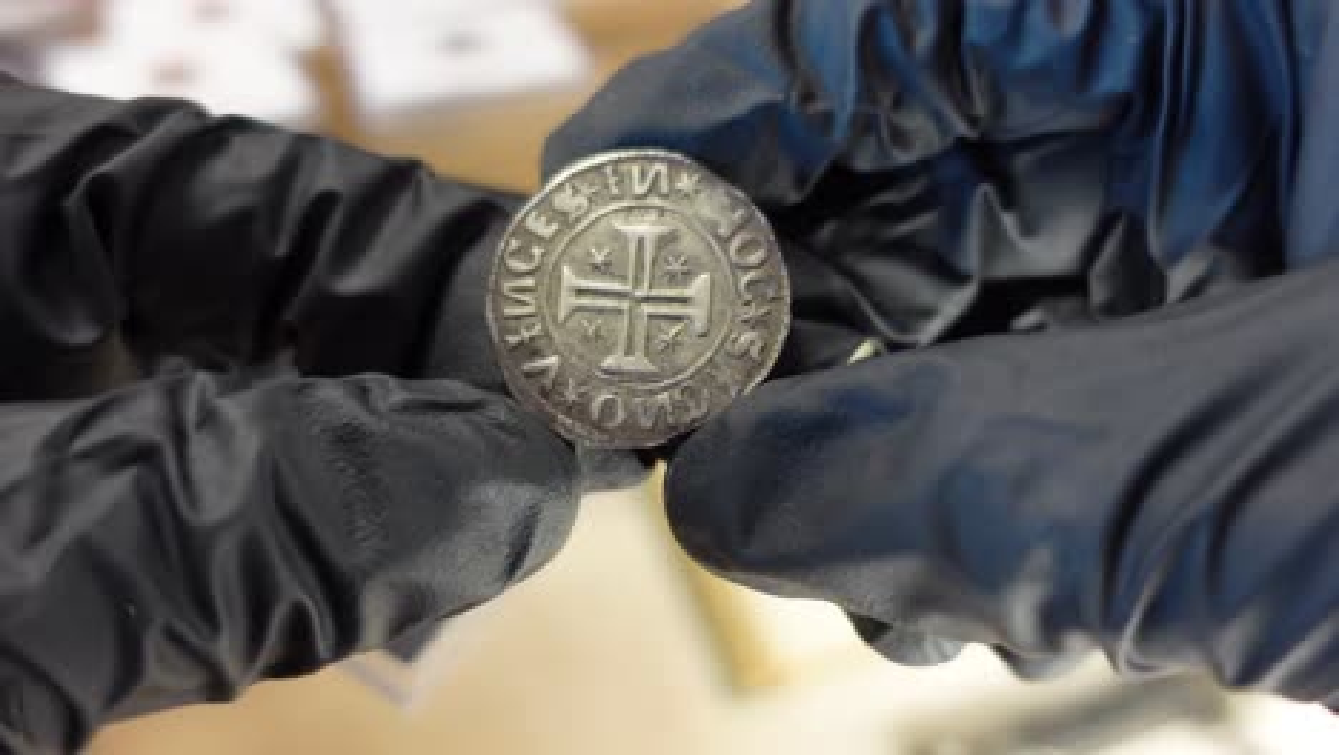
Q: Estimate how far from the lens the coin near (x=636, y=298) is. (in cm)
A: 17.0
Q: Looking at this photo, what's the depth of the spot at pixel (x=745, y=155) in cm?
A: 17.9
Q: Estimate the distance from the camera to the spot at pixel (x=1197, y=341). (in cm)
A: 15.2
